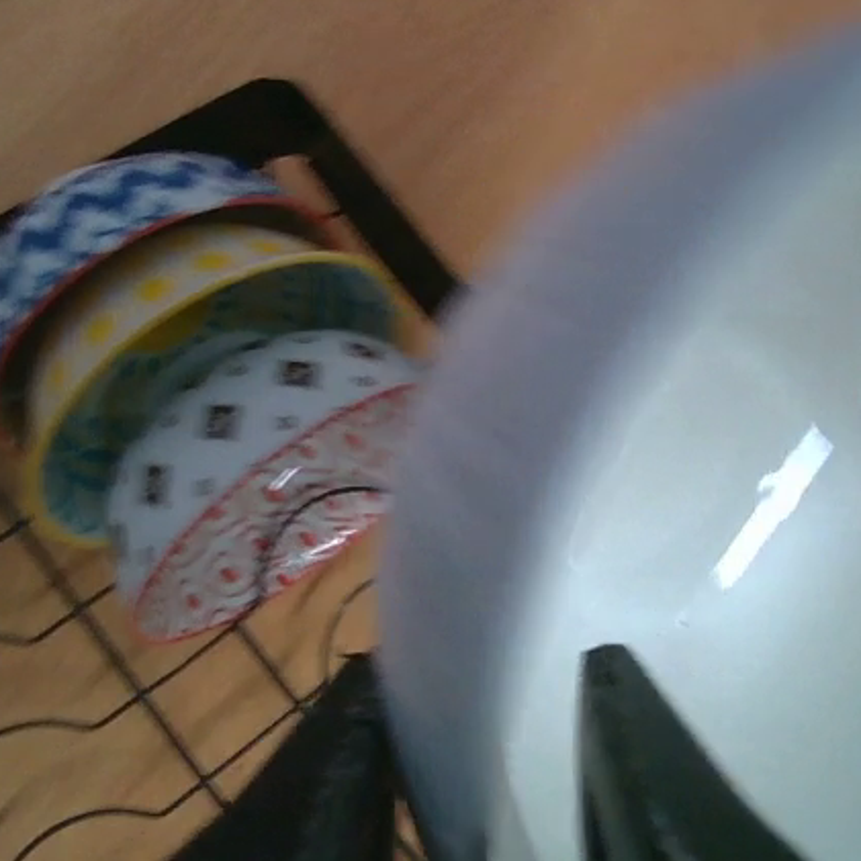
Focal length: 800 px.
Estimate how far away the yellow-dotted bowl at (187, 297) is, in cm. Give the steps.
Actual size ≈ 9.1 cm
Opposite edges: (24, 458), (325, 249)
Size in pixels = √((325 − 24)² + (458 − 249)²) = 366 px
Distance from the camera = focal length × actual size / size in pixels = 800 × 9.1 / 366 = 19.9 cm
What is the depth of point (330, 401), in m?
0.199
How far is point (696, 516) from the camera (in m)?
0.137
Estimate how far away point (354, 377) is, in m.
0.207
